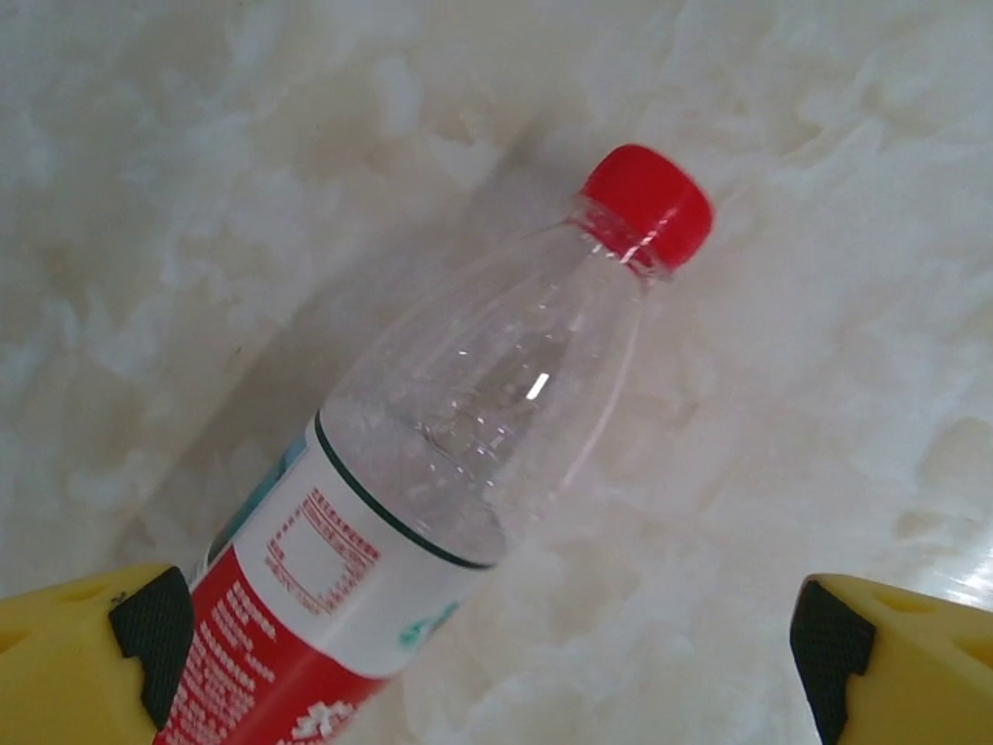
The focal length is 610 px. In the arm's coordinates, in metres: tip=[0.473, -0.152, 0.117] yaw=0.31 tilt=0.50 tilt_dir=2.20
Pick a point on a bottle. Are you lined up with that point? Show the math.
Bottle: at (442, 446)
Going straight down, the gripper lands at: (523, 533)
Gap right in the image ~ -0.019 m
Gap up in the image ~ 0.019 m
Image right, in the arm's axes = (cos(yaw), sin(yaw)) = (cos(0.31), sin(0.31)) = (0.952, 0.305)
Image up, in the arm's axes = (-sin(yaw), cos(yaw)) = (-0.305, 0.952)
Move = gap right * image right + gap up * image up = -0.019 * (0.952, 0.305) + 0.019 * (-0.305, 0.952) = (-0.024, 0.012) m
Target = tip + move = (0.473, -0.152) + (-0.024, 0.012) = (0.449, -0.140) m
Distance to move = sqrt((-0.024)**2 + 0.012**2) = 0.027 m
Lined up (within 0.02 m)? 0.027 >= 0.02, so no
